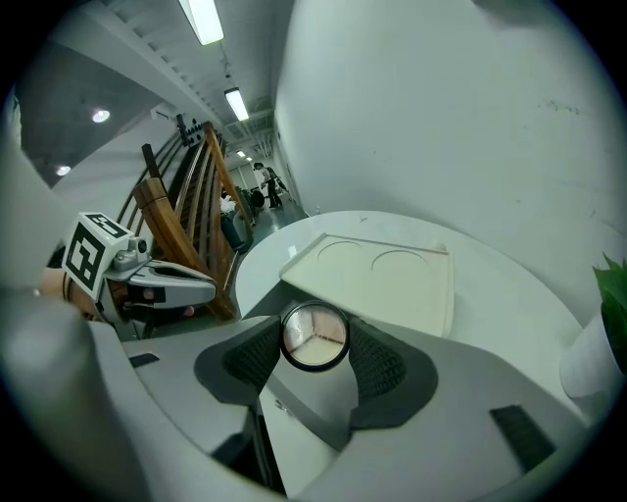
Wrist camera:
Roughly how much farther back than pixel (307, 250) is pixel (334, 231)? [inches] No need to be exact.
8 in
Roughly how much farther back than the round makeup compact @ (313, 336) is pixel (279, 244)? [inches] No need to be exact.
17 in
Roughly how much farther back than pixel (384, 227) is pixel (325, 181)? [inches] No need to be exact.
30 in
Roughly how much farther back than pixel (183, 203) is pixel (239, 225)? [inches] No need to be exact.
50 in
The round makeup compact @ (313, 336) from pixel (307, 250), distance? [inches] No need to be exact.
8 in
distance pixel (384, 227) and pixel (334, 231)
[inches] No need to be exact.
6 in
